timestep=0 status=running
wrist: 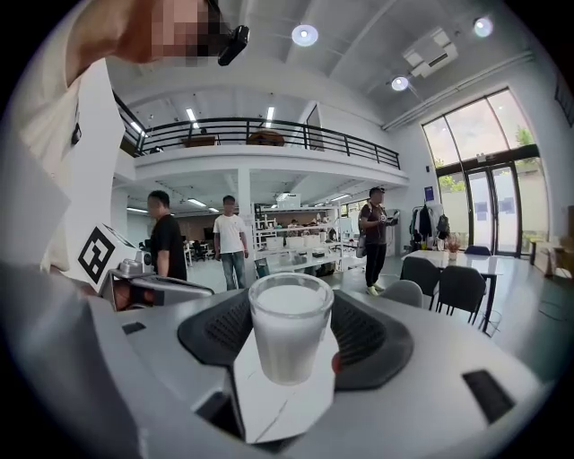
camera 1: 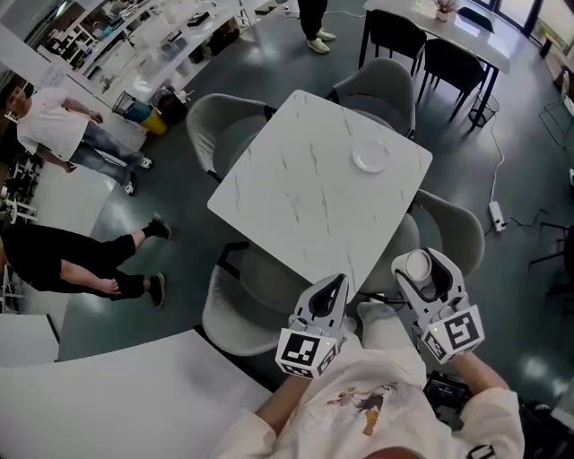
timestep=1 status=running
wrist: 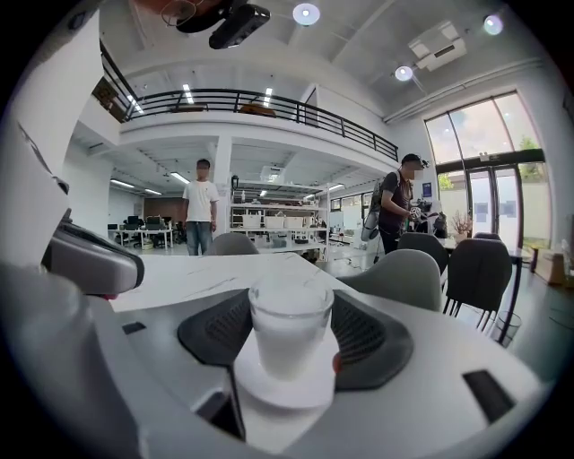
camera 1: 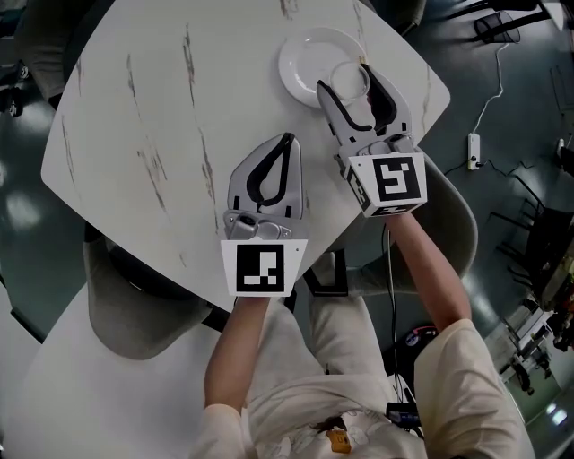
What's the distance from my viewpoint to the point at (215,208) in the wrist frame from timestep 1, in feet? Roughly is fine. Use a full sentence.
The z-distance from the camera to the point at (215,208) in the wrist frame from timestep 1 is 7 ft.
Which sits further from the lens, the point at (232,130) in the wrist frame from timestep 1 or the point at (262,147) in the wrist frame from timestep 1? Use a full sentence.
Looking at the point at (262,147) in the wrist frame from timestep 1 and the point at (232,130) in the wrist frame from timestep 1, the one further back is the point at (262,147) in the wrist frame from timestep 1.
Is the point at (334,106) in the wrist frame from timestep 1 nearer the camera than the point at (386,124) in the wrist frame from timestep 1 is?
Yes
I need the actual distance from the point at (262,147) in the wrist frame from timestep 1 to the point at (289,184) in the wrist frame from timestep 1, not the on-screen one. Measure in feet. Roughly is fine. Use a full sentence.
The distance of the point at (262,147) in the wrist frame from timestep 1 from the point at (289,184) in the wrist frame from timestep 1 is about 4 ft.
